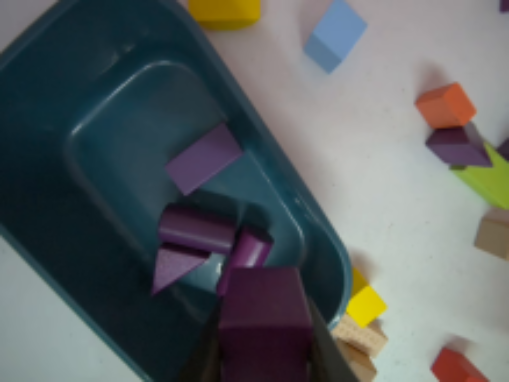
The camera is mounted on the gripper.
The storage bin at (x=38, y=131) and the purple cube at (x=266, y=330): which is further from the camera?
the storage bin
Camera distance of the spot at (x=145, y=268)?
approx. 200 mm
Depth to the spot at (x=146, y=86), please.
approx. 178 mm
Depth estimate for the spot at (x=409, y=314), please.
approx. 222 mm
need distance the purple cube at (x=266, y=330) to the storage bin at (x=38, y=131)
approx. 199 mm
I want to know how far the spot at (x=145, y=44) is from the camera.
approx. 158 mm
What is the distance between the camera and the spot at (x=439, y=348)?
approx. 230 mm
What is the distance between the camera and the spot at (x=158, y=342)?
approx. 171 mm
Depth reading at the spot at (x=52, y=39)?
approx. 122 mm
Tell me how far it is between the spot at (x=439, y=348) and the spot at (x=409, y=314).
approx. 57 mm
